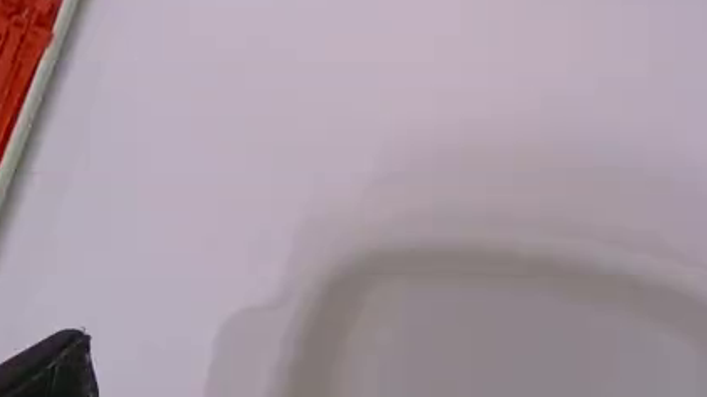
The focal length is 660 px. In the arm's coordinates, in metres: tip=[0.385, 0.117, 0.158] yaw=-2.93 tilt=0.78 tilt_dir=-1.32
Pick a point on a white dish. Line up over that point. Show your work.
White dish: pixel (515, 374)
Where the gripper would land: (431, 349)
Gap right in the picture ≈ 0.034 m
Gap up in the picture ≈ -0.010 m
Picture right, in the arm's axes = (cos(yaw), sin(yaw)) = (cos(-2.93), sin(-2.93)) = (-0.978, -0.210)
Picture up, in the arm's axes = (-sin(yaw), cos(yaw)) = (0.210, -0.978)
Move = gap right * picture right + gap up * picture up = 0.034 * (-0.978, -0.210) + (-0.010) * (0.210, -0.978) = (-0.035, 0.003) m
Target = tip + move = (0.385, 0.117) + (-0.035, 0.003) = (0.350, 0.120) m
Distance to move = sqrt((-0.035)^2 + 0.003^2) = 0.035 m
Already lined up (within 0.02 m)? 0.035 >= 0.02, so no
